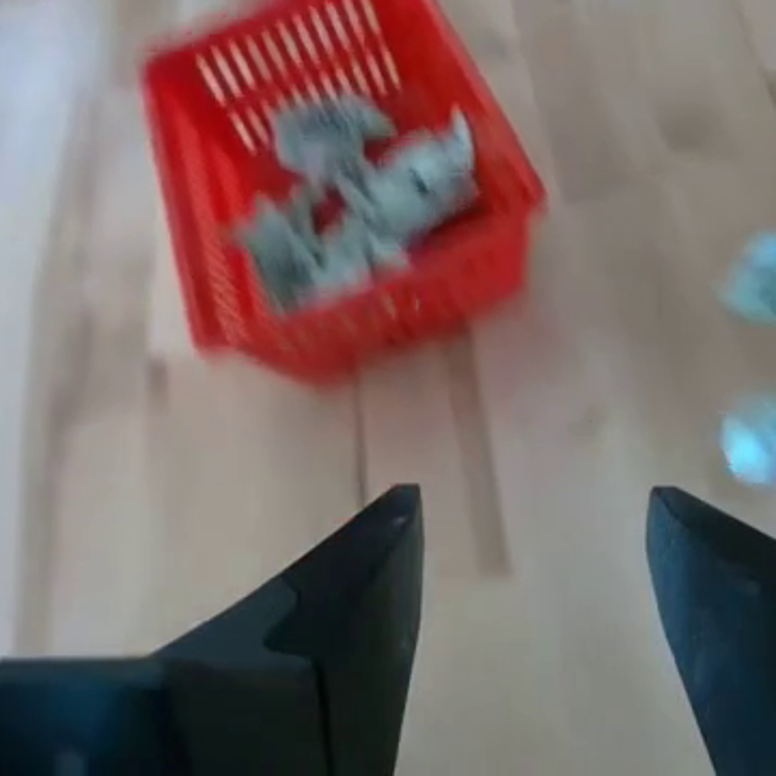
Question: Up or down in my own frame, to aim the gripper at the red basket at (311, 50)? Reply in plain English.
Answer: To aim directly at the red basket at (311, 50), the end effector must shift, in its own frame, up.

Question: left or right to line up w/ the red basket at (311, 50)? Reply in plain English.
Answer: Aligning the TCP with the red basket at (311, 50) requires a shift to the left.

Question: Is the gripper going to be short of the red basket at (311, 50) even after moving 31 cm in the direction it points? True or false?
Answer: false

